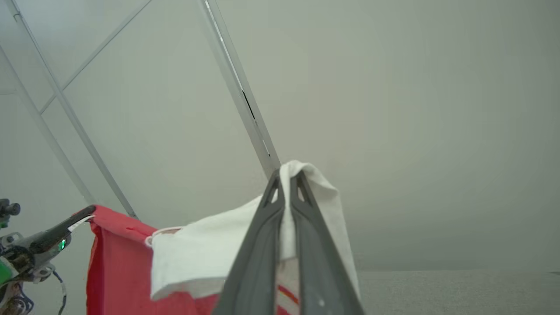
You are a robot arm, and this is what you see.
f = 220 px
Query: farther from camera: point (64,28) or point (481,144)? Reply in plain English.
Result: Point (64,28) is the more distant one.
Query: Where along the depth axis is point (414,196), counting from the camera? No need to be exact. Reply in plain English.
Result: Approximately 0.54 meters.
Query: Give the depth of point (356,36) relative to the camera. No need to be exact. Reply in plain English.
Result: Approximately 0.46 meters.
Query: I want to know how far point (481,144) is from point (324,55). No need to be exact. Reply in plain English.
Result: Roughly 0.39 meters in a straight line.
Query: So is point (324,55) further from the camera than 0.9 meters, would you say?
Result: no
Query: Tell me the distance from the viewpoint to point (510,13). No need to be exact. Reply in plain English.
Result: Estimated at 0.35 meters.
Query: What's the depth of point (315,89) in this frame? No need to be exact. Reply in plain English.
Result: Close to 0.53 meters.
